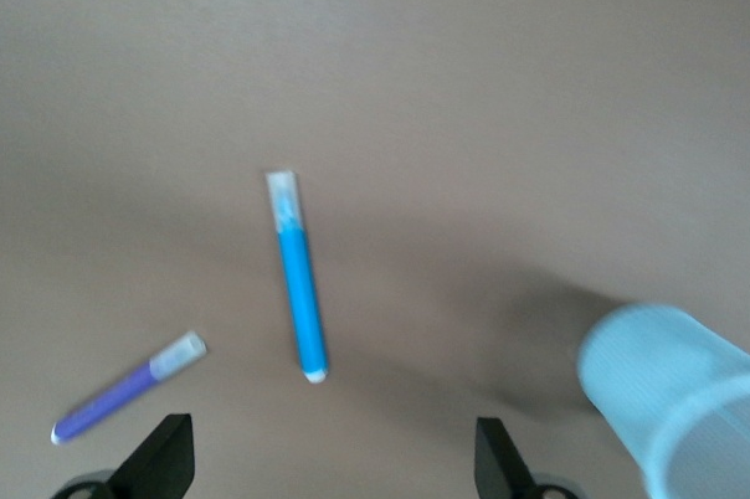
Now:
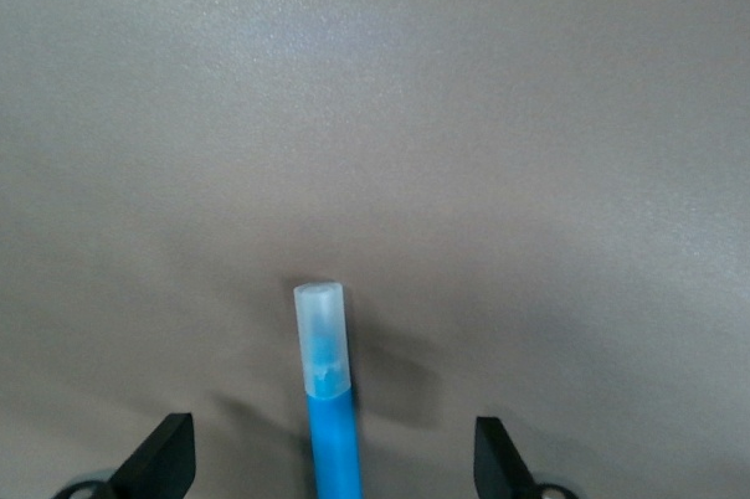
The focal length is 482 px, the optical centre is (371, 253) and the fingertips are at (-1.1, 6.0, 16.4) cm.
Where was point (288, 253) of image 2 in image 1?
[261, 147]
